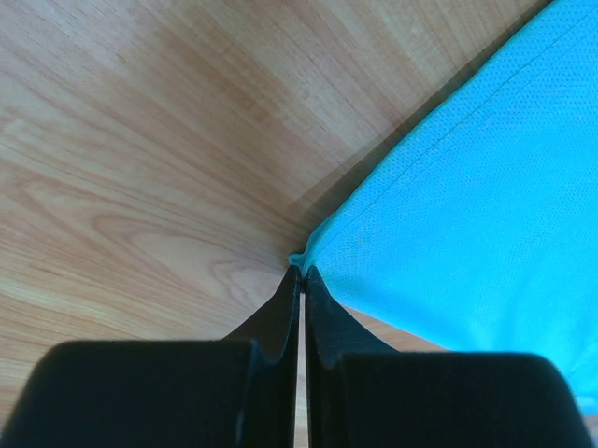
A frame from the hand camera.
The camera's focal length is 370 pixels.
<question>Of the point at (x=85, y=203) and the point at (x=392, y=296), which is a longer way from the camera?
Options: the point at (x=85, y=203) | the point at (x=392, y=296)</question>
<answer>the point at (x=392, y=296)</answer>
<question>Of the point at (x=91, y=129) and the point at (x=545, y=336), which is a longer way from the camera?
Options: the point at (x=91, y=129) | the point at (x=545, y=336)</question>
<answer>the point at (x=545, y=336)</answer>
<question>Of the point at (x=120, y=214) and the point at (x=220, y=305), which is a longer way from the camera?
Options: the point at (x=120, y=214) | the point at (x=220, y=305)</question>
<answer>the point at (x=220, y=305)</answer>
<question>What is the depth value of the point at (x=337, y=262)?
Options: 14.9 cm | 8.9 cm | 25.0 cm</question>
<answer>14.9 cm</answer>
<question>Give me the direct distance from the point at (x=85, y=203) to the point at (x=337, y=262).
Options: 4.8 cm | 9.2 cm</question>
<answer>9.2 cm</answer>
